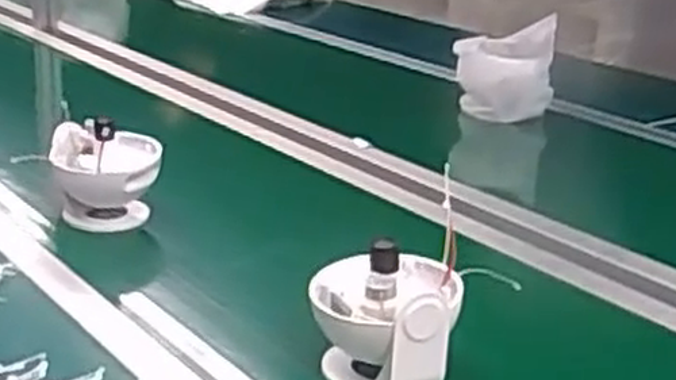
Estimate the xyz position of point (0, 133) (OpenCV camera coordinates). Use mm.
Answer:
(-586, -99, 1723)

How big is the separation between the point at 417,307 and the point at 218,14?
1925 mm

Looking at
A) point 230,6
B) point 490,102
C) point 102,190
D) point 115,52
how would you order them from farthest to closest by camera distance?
point 230,6, point 115,52, point 490,102, point 102,190

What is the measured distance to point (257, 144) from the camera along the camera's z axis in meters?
1.458

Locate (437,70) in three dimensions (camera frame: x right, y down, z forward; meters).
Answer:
(0.191, -0.229, 1.953)

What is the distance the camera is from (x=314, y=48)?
2.260m

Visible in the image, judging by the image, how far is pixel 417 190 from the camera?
1285 mm

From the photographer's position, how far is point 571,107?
1.688m

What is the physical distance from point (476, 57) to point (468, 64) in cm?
1.9

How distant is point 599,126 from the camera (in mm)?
1639

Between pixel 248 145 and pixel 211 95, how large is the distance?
218mm

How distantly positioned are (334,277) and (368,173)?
523mm

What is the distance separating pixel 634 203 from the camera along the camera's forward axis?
1.629 metres

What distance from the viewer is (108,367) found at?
2.602 feet

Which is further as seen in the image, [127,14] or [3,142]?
[127,14]

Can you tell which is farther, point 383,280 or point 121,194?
point 121,194

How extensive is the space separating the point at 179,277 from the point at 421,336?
0.319 metres

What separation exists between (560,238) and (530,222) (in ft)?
0.139

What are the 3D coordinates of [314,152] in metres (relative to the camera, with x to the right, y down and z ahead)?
(-0.033, -0.053, 1.398)

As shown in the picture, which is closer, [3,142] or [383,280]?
[383,280]

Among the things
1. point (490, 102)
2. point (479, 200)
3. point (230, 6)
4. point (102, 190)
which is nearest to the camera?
point (102, 190)

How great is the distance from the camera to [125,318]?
0.912 m

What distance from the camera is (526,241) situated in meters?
1.126
